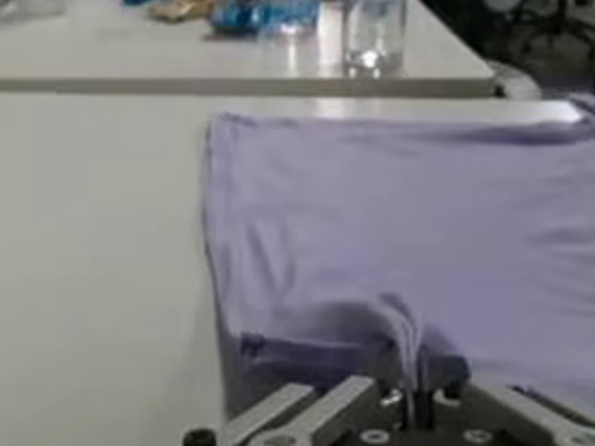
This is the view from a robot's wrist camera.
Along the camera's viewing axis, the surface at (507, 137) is 550 millimeters out.
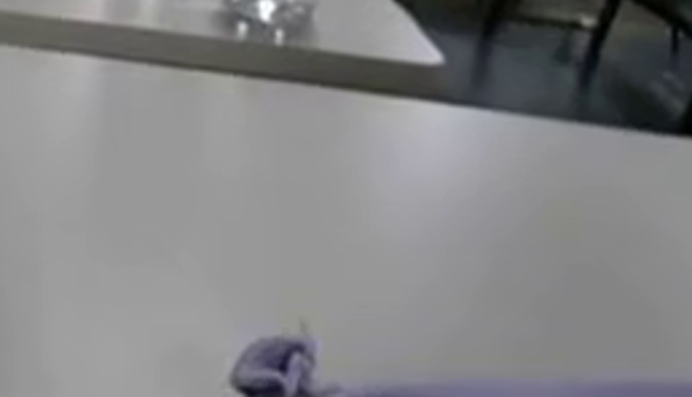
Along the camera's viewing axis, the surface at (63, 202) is 378 millimeters out.
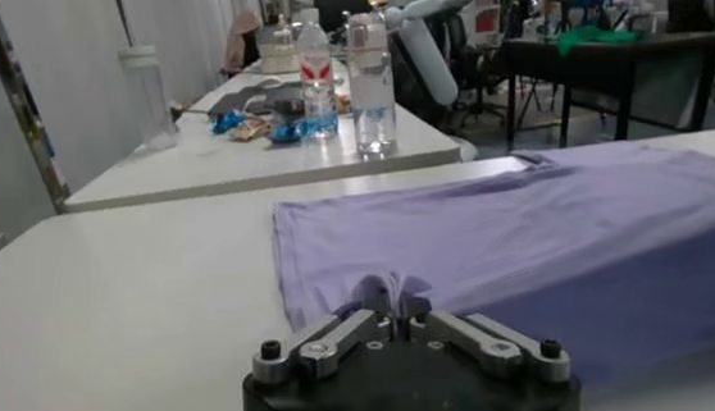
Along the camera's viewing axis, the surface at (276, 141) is 797 millimeters out.
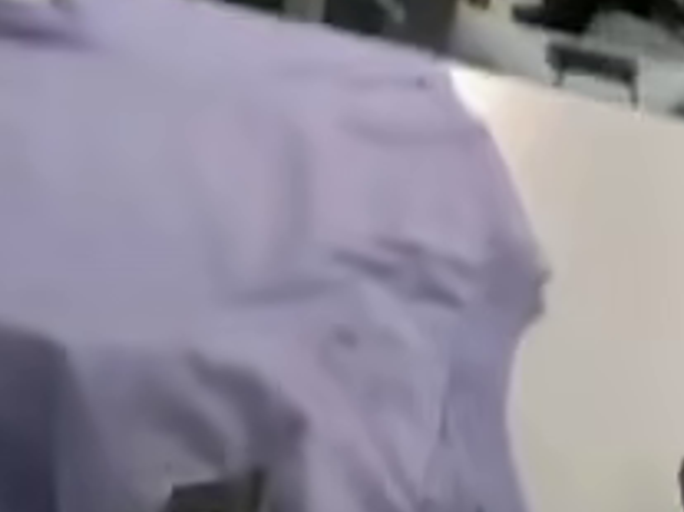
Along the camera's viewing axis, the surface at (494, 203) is 409 millimeters out.
